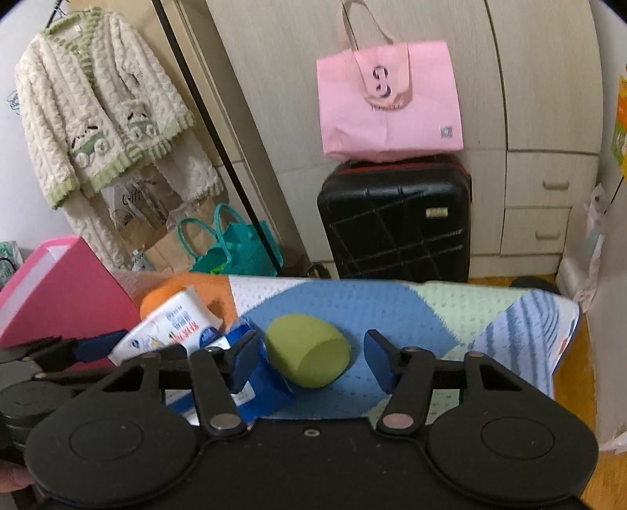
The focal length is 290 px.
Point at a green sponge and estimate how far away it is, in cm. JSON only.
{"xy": [310, 355], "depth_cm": 14.4}
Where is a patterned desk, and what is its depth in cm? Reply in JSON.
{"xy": [392, 306], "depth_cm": 19.1}
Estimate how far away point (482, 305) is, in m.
0.170
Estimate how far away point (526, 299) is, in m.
0.164
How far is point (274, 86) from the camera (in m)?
0.692
